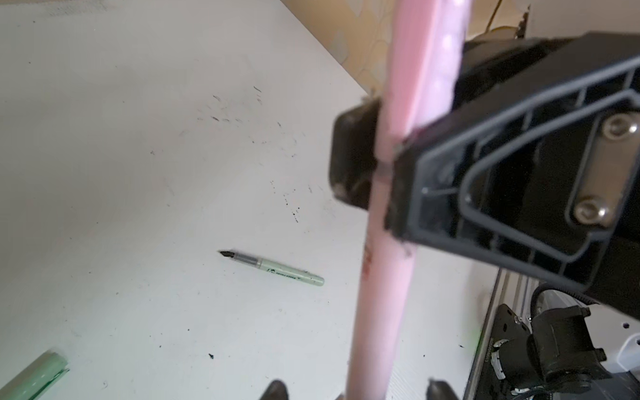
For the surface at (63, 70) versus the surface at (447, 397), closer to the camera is the surface at (447, 397).
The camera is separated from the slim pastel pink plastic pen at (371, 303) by 6.5 centimetres.
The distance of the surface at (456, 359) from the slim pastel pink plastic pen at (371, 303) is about 44.4 centimetres.
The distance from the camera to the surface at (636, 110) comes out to 6.8 centimetres.
